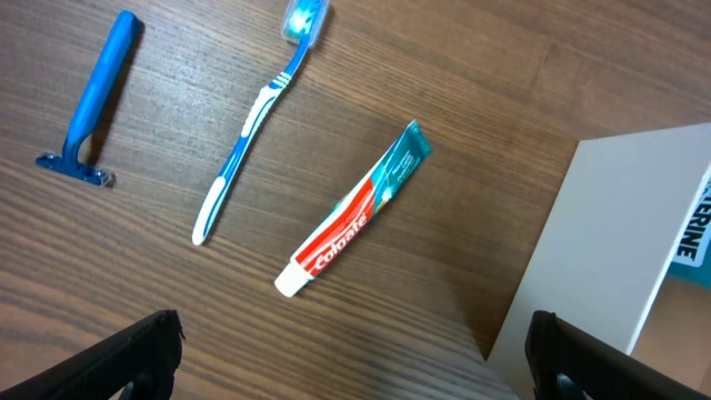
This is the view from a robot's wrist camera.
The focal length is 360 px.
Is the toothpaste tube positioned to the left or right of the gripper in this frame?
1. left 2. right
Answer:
2
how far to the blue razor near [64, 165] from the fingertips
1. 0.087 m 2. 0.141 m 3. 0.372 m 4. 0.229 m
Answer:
4
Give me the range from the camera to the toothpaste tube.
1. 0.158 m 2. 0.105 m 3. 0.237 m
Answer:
3
